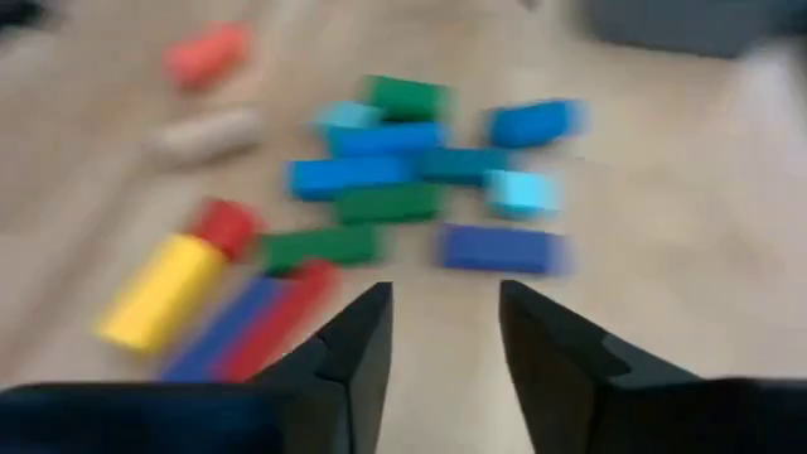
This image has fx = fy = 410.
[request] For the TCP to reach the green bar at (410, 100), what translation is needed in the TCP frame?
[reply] 0.8 cm to the left, 4.0 cm up, 21.8 cm forward
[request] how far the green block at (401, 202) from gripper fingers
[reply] approx. 15.8 cm
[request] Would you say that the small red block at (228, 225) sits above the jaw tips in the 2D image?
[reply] yes
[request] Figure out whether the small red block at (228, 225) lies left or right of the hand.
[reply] left
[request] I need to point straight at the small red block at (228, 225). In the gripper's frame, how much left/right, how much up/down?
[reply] 11.4 cm to the left, 2.5 cm down
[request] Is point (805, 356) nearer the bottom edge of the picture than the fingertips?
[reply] yes
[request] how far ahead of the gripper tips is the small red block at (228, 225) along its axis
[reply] approx. 12.7 cm
